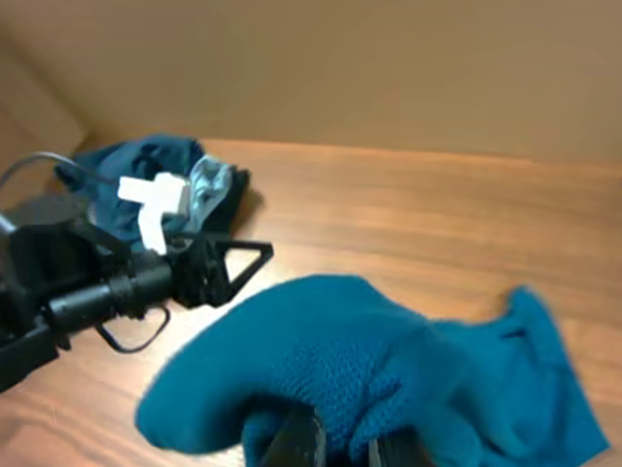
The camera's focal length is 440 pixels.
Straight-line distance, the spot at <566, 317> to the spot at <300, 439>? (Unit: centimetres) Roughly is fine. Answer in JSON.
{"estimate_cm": 61}
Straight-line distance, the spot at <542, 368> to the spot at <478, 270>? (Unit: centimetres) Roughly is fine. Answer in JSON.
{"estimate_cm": 17}
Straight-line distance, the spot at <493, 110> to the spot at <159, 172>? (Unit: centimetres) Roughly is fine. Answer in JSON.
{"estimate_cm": 57}
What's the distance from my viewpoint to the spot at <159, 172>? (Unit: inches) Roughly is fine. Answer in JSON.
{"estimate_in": 31}
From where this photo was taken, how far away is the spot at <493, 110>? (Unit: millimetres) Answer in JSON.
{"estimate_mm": 665}
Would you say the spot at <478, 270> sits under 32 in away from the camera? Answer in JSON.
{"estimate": true}
